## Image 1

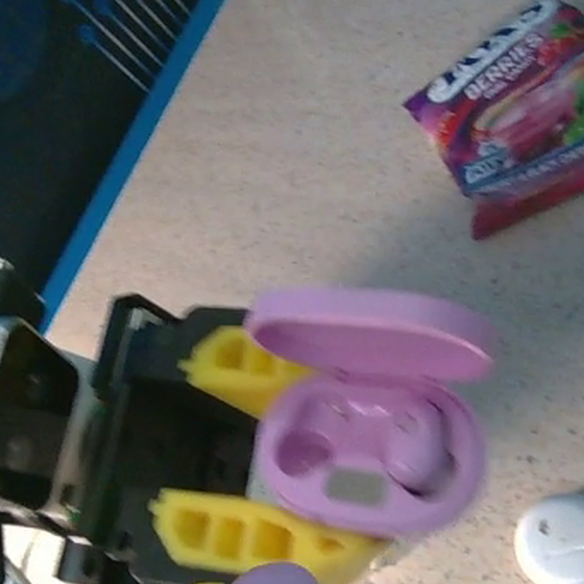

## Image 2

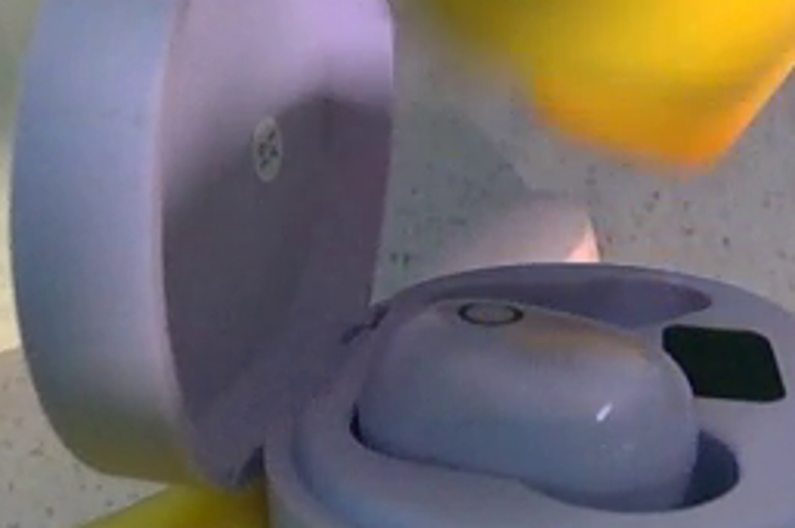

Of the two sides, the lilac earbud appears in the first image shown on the right.
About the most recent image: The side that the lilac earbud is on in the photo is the right.
